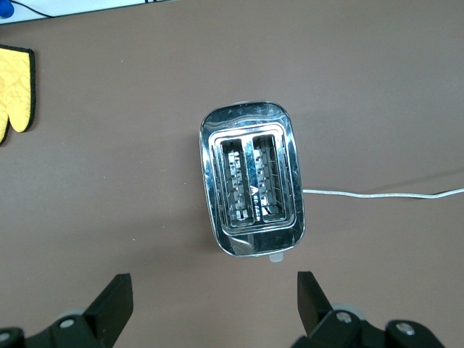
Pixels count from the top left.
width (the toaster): 15.6 centimetres
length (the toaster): 24.7 centimetres
